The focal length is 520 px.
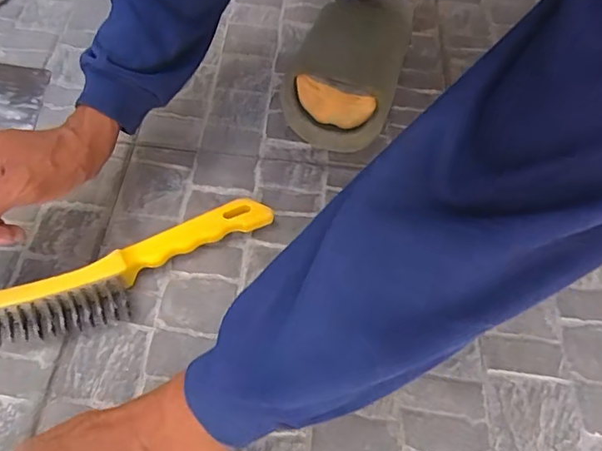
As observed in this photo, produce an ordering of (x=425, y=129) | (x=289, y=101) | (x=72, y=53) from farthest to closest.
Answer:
(x=72, y=53) > (x=289, y=101) > (x=425, y=129)

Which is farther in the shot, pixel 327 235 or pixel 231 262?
pixel 231 262

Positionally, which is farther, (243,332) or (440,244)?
(243,332)

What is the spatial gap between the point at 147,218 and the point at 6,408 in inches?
6.99

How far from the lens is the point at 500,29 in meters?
0.61

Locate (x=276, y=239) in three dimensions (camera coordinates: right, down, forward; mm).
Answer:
(-22, 11, 436)

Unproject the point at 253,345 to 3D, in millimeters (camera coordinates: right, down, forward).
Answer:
(-24, 58, 252)

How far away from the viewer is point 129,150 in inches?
18.54

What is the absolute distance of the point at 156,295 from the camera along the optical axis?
0.39 metres

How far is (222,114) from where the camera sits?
1.671 ft

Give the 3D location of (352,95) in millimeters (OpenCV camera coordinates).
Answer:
(45, -119, 480)

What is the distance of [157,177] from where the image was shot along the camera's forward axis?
456mm

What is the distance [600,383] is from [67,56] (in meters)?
0.56

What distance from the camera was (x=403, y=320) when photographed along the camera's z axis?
0.22 m

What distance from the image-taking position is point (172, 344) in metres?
0.37

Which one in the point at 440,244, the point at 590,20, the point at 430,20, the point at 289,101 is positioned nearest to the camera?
the point at 590,20

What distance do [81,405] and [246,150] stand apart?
26.2 centimetres

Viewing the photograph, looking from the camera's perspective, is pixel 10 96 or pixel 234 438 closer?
pixel 234 438

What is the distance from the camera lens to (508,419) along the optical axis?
1.224 ft

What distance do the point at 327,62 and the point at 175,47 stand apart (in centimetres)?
14.5

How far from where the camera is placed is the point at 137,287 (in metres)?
0.39

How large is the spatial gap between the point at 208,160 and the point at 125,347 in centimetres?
18.9

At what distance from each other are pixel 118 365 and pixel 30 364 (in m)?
0.06
